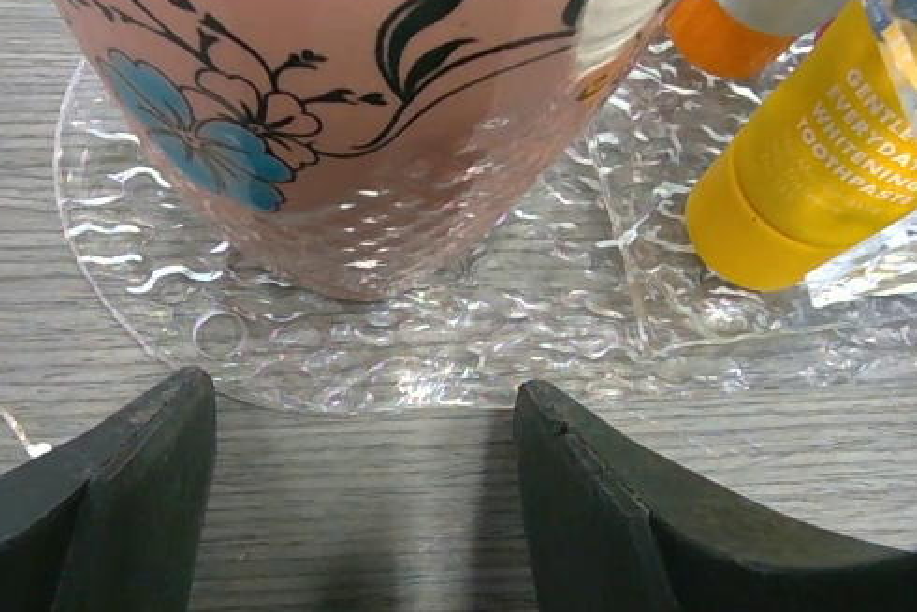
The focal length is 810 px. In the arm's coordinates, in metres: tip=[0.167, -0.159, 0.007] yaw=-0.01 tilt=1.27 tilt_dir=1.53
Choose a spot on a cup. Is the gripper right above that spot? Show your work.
Cup: pixel (360, 49)
Where the gripper would land: (358, 408)
Gap right in the image ~ -0.008 m
Gap up in the image ~ 0.005 m
Image right, in the arm's axes = (cos(yaw), sin(yaw)) = (cos(-0.01), sin(-0.01)) = (1.000, -0.010)
Image up, in the arm's axes = (-sin(yaw), cos(yaw)) = (0.010, 1.000)
Move = gap right * image right + gap up * image up = -0.008 * (1.000, -0.010) + 0.005 * (0.010, 1.000) = (-0.008, 0.005) m
New position = tip + move = (0.167, -0.159) + (-0.008, 0.005) = (0.159, -0.154) m
Distance to move = sqrt((-0.008)**2 + 0.005**2) = 0.009 m
Lined up (within 0.02 m)? 0.009 < 0.02, so yes
